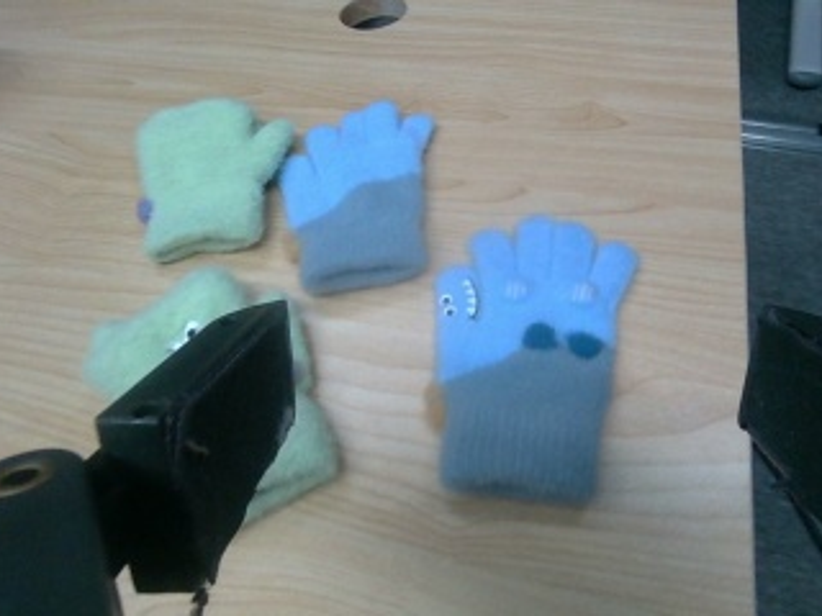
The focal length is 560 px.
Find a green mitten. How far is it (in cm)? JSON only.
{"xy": [211, 157], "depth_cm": 29.5}
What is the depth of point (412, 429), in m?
0.221
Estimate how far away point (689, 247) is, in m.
0.260
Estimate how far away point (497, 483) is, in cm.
19.1
